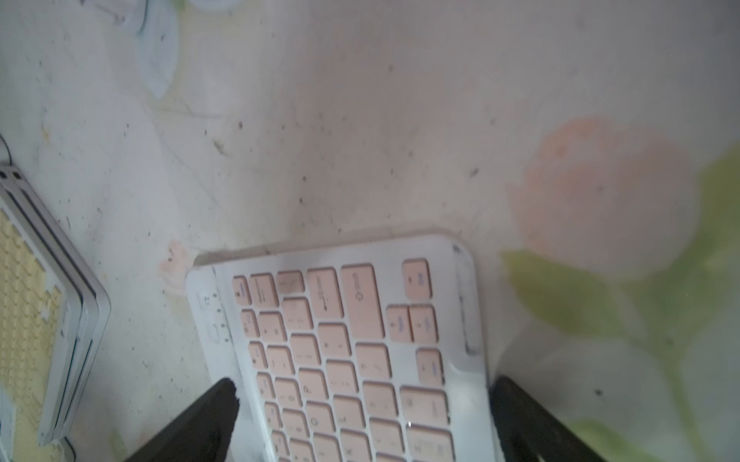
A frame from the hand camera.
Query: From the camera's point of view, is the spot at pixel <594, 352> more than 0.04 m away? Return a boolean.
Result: True
